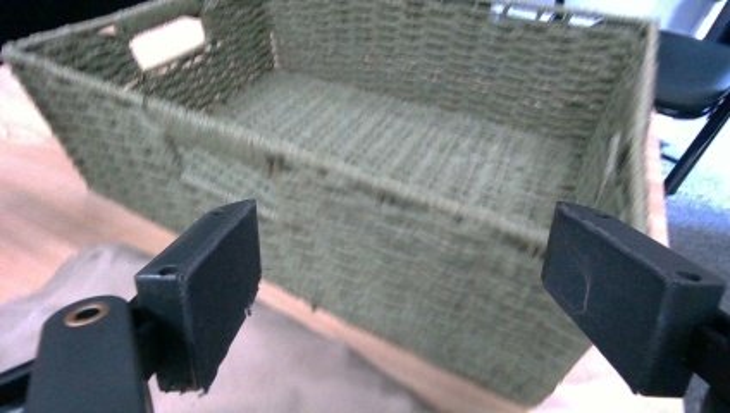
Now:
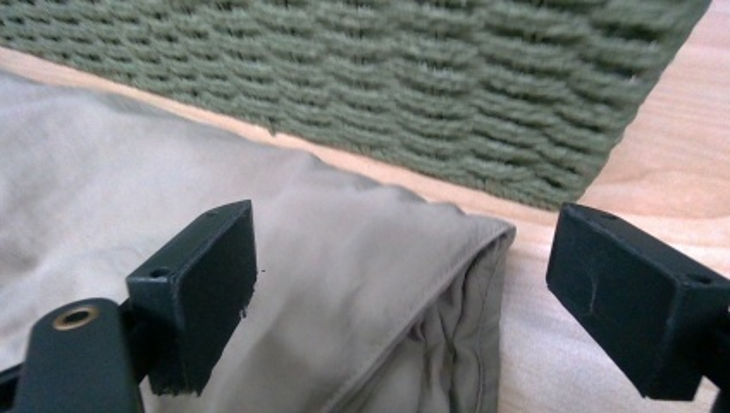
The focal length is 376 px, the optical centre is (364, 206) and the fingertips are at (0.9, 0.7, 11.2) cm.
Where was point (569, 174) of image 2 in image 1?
[534, 385]
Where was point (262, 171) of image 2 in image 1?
[310, 357]
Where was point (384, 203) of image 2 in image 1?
[402, 410]
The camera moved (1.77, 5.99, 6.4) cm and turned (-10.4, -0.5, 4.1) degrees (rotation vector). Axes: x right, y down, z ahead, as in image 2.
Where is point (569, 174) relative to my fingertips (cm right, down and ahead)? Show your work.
In image 1: (534, 385)
Lens distortion: small
Corrected for the turn = (534, 385) rotated by (10.4, 0.5, -4.1) degrees = (536, 296)
Shift in y = 296 - 174 = 122 px
Pixels from centre = 296 - 206 = 90 px
Depth = (focal length * move down - pixels from centre * move ahead) / shift = (376 * 5.99 - 90 * 6.4) / 122 = (2252.24 - 576) / 122 = 1676.24 / 122 = 13.7 cm
Right of the camera = (x - centre x) * depth / focal length = (569 - 364) * 13.7 / 376 = 7.5 cm
Down from the camera = (y - centre y) * depth / focal length = (174 - 206) * 13.7 / 376 = -1.2 cm
Offset = (right, down, depth) - fingertips = (7.5, -1.2, 13.7) - (0.9, 0.7, 11.2) = (6.6, -1.9, 2.5) cm
Between the fingers? no
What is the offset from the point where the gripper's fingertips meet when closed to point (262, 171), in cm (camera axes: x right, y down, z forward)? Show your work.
In image 1: (310, 357)
Lens distortion: small
Corrected for the turn = (310, 357) rotated by (10.4, 0.5, -4.1) degrees = (324, 285)
Shift in y = 285 - 171 = 114 px
Pixels from centre = 285 - 206 = 79 px
Depth = (focal length * move down - pixels from centre * move ahead) / shift = (376 * 5.99 - 79 * 6.4) / 114 = (2252.24 - 505.6) / 114 = 1746.64 / 114 = 15.3 cm
Right of the camera = (x - centre x) * depth / focal length = (262 - 364) * 15.3 / 376 = -4.2 cm
Down from the camera = (y - centre y) * depth / focal length = (171 - 206) * 15.3 / 376 = -1.4 cm
Offset = (right, down, depth) - fingertips = (-4.2, -1.4, 15.3) - (0.9, 0.7, 11.2) = (-5.1, -2.1, 4.1) cm
Between the fingers? no
